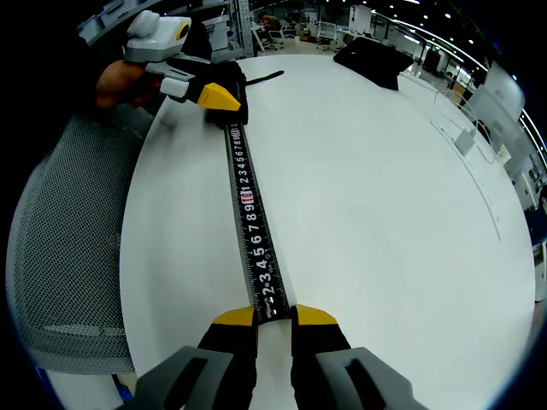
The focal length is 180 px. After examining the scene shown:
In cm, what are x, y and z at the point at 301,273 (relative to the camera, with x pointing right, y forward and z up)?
(2.1, 13.8, -4.6)

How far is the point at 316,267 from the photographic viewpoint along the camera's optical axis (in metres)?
0.140

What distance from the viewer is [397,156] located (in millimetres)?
189

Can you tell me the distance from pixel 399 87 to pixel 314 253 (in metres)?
0.499

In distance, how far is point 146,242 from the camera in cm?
15.4

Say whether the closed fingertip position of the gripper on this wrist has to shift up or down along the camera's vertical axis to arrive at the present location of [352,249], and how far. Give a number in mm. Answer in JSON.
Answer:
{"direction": "up", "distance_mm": 33}

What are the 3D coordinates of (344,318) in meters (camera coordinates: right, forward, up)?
(0.056, 0.121, -0.081)

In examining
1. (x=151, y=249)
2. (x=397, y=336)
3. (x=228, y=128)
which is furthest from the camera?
(x=228, y=128)

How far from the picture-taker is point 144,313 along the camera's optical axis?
123 millimetres

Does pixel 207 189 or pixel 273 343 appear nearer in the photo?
pixel 273 343

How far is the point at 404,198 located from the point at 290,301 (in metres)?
0.161

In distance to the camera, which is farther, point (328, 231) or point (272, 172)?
point (272, 172)

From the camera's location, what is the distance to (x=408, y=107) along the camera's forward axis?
0.253m

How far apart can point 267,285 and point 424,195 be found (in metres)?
0.207

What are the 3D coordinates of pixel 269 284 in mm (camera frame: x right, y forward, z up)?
(-3, 113, -44)

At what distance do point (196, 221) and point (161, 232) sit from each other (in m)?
0.042

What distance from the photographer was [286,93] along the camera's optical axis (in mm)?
254

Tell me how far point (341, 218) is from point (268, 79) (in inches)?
12.23

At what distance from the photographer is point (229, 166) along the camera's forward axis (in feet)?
0.602

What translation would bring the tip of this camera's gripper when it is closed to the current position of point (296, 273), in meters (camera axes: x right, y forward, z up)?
(0.013, 0.013, 0.016)

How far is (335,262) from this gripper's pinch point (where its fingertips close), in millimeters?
54

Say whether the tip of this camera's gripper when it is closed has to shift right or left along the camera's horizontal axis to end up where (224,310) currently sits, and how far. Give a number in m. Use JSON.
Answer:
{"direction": "left", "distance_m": 0.044}

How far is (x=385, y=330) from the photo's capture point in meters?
0.112

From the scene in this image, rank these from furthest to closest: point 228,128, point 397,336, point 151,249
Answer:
1. point 228,128
2. point 151,249
3. point 397,336

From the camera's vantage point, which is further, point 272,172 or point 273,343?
point 272,172

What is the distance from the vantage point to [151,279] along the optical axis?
13.8 cm

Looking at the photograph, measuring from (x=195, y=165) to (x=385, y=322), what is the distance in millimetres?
253
